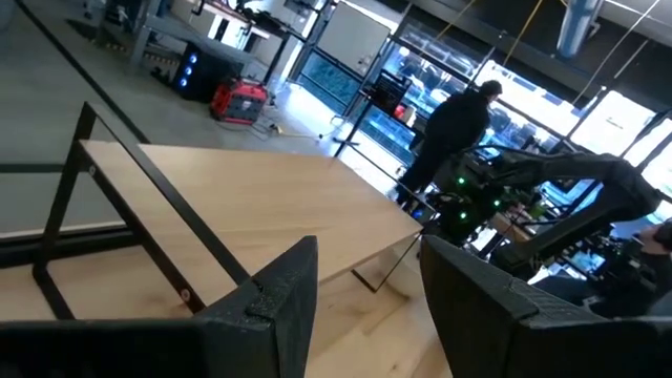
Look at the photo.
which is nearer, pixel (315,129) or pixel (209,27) Pixel (209,27).
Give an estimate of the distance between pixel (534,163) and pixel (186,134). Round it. 2.8 meters.
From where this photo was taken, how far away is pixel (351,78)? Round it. 4.6 meters.
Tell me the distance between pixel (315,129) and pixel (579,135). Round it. 3.1 meters.
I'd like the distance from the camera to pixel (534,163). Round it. 0.6 meters.
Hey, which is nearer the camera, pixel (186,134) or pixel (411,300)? Pixel (411,300).
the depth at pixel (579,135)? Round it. 3.2 meters.
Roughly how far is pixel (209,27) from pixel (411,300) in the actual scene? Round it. 3.9 meters.
